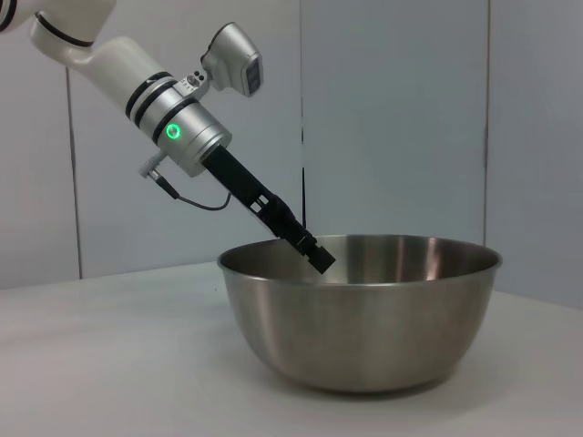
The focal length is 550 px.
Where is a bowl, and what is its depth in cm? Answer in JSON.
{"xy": [392, 318], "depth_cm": 34.6}
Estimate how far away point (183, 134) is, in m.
0.465
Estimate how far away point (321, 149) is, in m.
0.945
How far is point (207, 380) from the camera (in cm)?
42.0
